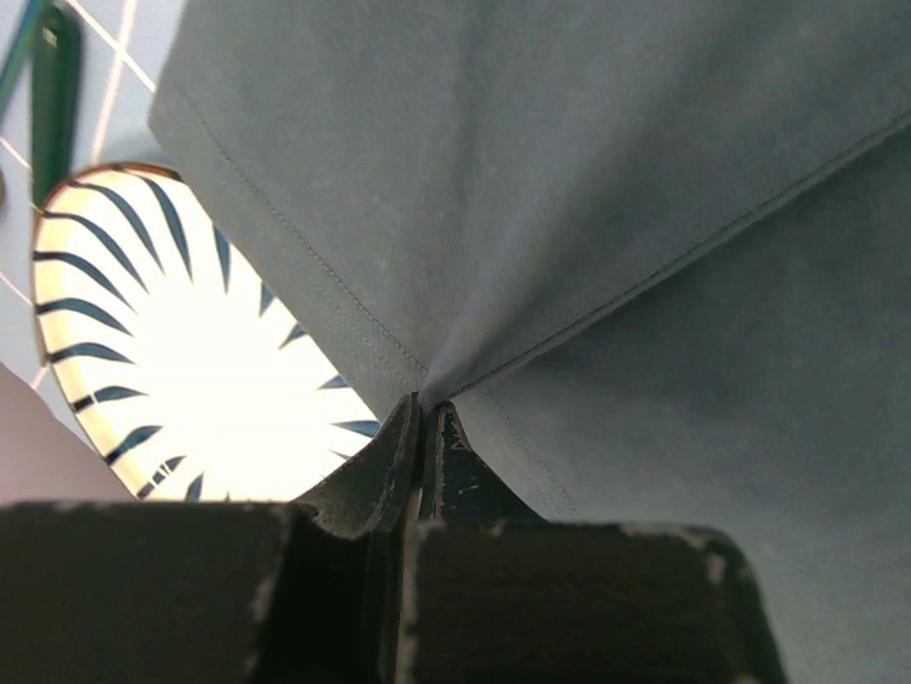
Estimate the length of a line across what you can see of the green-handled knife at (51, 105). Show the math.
Physical size ≈ 1.5 cm
Edge pixels: (32, 105), (75, 107)
Size in the image = sqrt((75 - 32)^2 + (107 - 105)^2) = 43 px
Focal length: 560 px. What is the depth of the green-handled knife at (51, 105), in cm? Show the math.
Distance from the camera = focal length * physical size / size in the image = 560 * 1.5 / 43 = 19.5 cm
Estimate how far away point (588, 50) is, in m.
0.119
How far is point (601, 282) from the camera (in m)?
0.139
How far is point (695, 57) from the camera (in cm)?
11.1
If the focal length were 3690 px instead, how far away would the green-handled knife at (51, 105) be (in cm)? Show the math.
Distance from the camera = focal length * physical size / size in the image = 3690 * 1.5 / 43 = 128.7 cm
